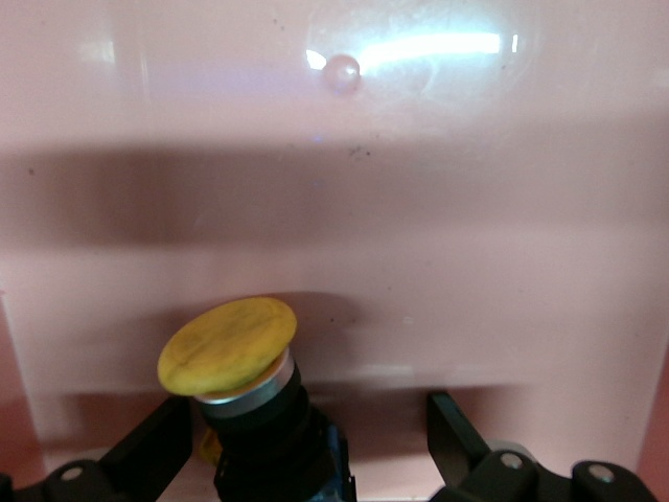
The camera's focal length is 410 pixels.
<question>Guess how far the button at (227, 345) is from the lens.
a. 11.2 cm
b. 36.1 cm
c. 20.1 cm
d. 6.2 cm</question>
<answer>a</answer>
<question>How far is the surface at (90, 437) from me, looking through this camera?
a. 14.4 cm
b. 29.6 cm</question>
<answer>a</answer>
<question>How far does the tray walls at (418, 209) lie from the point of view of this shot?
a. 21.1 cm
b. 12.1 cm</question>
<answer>b</answer>
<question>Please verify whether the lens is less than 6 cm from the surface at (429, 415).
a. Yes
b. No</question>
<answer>b</answer>
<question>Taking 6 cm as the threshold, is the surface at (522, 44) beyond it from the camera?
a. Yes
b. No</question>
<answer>a</answer>
